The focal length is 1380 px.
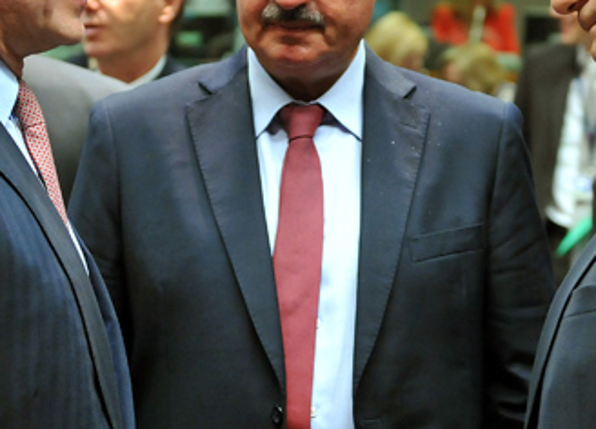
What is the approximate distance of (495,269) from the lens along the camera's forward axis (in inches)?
92.4

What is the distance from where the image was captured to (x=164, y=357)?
2.27 meters

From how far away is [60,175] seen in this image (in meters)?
2.88

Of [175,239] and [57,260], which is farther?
[175,239]

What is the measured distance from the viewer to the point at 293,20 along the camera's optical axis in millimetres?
2318

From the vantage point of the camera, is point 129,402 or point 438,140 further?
point 438,140

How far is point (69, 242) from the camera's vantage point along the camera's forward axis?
1.78m

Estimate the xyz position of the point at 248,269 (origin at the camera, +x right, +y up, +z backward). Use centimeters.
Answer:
(-8, -9, -225)

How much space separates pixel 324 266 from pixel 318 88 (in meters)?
0.32

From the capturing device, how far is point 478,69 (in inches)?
263

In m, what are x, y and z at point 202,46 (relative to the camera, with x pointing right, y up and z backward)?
(-0.52, 0.92, -7.50)

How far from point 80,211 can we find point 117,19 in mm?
1668

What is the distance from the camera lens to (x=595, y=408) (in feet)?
5.09

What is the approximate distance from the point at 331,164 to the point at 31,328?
2.80 feet

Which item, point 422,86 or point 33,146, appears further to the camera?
point 422,86

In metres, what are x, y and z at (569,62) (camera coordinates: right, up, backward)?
(1.16, 0.65, -5.86)

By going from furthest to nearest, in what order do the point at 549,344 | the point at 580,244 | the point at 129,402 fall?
the point at 580,244, the point at 129,402, the point at 549,344

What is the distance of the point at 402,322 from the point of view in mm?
2260

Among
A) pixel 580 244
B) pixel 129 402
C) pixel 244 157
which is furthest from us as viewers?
pixel 580 244

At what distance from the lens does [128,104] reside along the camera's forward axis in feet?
8.00

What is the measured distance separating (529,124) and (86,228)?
3.97m

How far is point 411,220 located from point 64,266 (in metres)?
0.77

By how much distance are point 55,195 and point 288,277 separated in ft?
1.64
